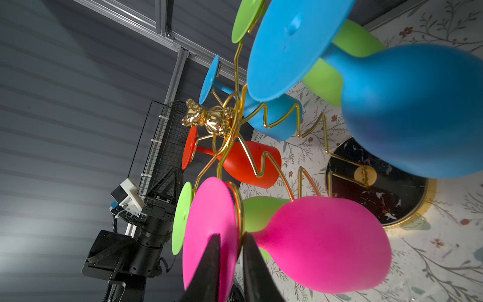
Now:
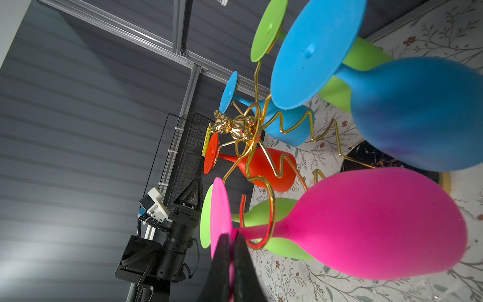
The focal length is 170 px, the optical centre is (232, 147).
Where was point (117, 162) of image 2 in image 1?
[95, 151]
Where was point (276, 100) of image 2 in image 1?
[251, 90]
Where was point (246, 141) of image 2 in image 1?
[223, 136]
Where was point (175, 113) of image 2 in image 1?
[160, 100]
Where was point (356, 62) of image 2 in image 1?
[351, 46]
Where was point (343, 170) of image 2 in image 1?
[329, 167]
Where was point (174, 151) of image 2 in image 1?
[158, 141]
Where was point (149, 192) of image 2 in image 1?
[121, 184]
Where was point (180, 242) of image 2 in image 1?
[155, 237]
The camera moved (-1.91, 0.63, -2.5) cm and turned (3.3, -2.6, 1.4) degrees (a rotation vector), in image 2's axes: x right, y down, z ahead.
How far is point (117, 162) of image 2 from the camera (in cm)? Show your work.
In image 1: (95, 151)
Lens distortion: small
Corrected for the turn = (95, 151) rotated by (-3.3, 2.6, -1.4) degrees = (107, 164)
Shift in x = 107 - 117 = -10 px
Pixels from centre = 107 - 232 = -125 px
Depth = (focal length * move right - pixels from centre * move ahead) / shift = (170 * (-1.91) - (-125) * (-2.5)) / (-10) = (-324.7 - 312.5) / (-10) = -637.2 / (-10) = 63.7 cm
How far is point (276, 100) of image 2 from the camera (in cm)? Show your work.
In image 1: (251, 90)
Lens distortion: small
Corrected for the turn = (251, 90) rotated by (-3.3, 2.6, -1.4) degrees = (257, 100)
Shift in x = 257 - 276 = -19 px
Pixels from centre = 257 - 232 = 25 px
Depth = (focal length * move right - pixels from centre * move ahead) / shift = (170 * (-1.91) - 25 * (-2.5)) / (-19) = (-324.7 - (-62.5)) / (-19) = -262.2 / (-19) = 13.8 cm
